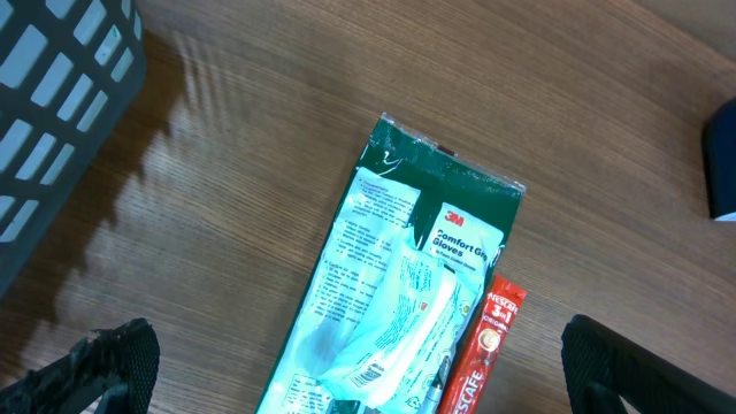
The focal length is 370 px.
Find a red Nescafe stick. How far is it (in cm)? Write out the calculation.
Pixel: (507, 294)
Opposite edges: (468, 344), (497, 357)
Size in pixels = √((497 − 468)² + (357 − 344)²) = 32 px
Physical size ≈ 2.6 cm
Depth = focal length × physical size ÷ size in pixels = 370 × 2.6 ÷ 32 = 30.1 cm
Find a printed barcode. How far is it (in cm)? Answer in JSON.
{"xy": [374, 372], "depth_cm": 24.0}
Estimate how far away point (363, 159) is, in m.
0.293
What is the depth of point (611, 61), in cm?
36.9
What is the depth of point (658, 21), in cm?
38.7
